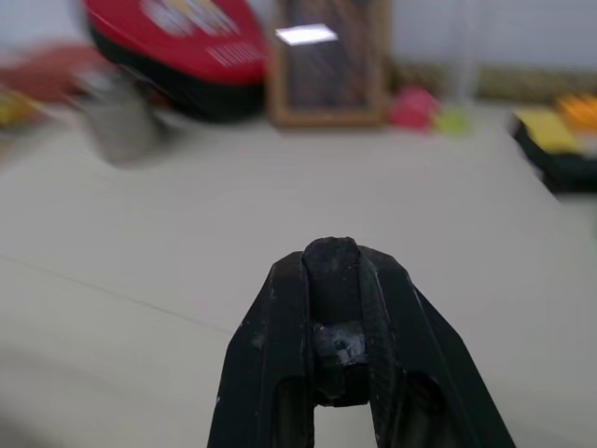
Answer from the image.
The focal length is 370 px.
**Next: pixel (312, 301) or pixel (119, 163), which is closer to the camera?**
Pixel (312, 301).

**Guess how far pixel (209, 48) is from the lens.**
44.0 centimetres.

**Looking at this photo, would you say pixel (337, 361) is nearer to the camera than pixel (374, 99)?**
Yes.

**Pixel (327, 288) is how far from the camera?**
8.0 centimetres.

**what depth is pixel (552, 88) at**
45.5 centimetres.

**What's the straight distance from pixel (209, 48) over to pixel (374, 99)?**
20.8 centimetres.

